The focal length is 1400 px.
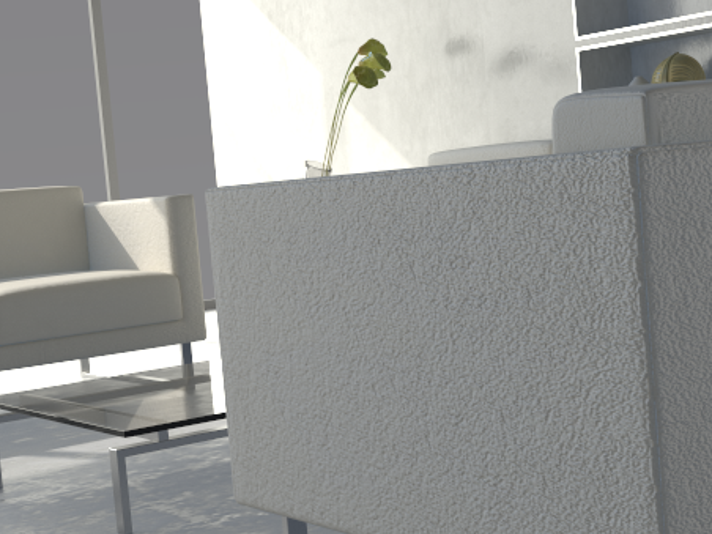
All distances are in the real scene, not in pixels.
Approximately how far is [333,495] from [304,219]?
13.4 inches

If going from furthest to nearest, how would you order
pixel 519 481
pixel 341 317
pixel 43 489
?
1. pixel 43 489
2. pixel 341 317
3. pixel 519 481

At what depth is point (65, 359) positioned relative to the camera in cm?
393

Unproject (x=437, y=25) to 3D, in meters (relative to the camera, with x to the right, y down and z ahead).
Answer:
(0.27, -0.80, 4.63)

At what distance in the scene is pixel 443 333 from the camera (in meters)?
1.50

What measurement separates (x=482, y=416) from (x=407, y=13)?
345cm

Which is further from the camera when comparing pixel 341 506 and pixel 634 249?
pixel 341 506

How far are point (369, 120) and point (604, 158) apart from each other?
374cm

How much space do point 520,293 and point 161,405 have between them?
55.5 inches

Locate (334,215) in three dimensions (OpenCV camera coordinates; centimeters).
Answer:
(-3, -6, 165)

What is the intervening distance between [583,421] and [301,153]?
13.5 ft

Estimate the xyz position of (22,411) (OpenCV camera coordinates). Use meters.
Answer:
(-0.67, 0.29, 2.80)

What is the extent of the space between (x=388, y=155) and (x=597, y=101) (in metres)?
3.53

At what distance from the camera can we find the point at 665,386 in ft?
4.17

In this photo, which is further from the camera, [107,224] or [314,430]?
[107,224]

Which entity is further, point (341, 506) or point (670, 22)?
point (670, 22)

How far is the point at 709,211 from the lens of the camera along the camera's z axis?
1.30 m

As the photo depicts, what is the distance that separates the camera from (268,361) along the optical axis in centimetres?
181

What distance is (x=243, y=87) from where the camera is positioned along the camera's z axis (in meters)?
5.68

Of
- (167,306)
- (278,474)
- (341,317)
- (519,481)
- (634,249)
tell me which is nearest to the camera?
(634,249)

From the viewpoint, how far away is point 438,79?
4.65 meters

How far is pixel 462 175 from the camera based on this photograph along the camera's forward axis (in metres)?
1.45

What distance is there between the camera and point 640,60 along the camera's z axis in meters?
4.21
